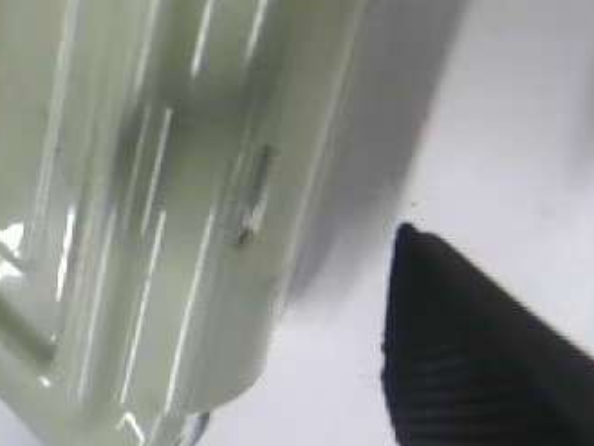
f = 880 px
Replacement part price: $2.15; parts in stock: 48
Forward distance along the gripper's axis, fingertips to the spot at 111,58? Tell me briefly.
About 3.2cm.
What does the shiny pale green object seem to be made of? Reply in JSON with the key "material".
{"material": "plastic"}
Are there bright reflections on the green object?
Yes, there are bright streaks of reflected light on it.
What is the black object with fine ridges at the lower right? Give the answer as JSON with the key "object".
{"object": "gripper finger"}
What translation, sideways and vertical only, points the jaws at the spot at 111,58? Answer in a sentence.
Shift 1.0cm left and 2.0cm up.
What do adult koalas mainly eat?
Adult koalas mainly eat eucalyptus leaves.
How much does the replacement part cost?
The replacement part costs $2.15.
